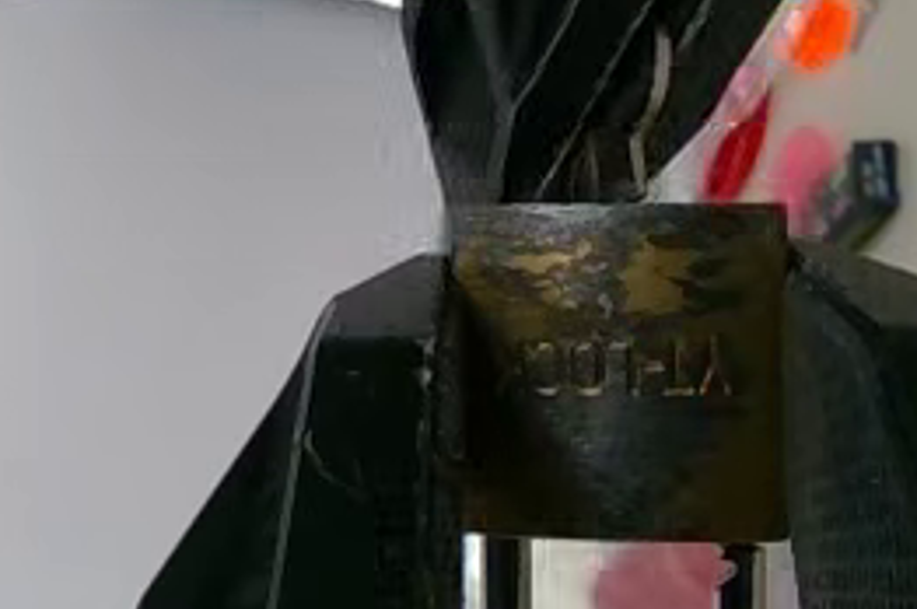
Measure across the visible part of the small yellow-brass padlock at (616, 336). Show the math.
Physical size: about 2.4 cm
Edges: (614, 539), (618, 203)
Size in pixels = sqrt((618 - 614)^2 + (539 - 203)^2) = 336 px
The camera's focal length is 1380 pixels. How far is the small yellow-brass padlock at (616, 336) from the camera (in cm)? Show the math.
Distance from the camera = focal length * physical size / size in pixels = 1380 * 2.4 / 336 = 9.9 cm
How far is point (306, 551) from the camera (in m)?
0.07
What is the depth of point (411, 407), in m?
0.07
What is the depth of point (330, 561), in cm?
6.5
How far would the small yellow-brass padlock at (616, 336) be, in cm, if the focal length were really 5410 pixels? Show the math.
Distance from the camera = focal length * physical size / size in pixels = 5410 * 2.4 / 336 = 38.6 cm
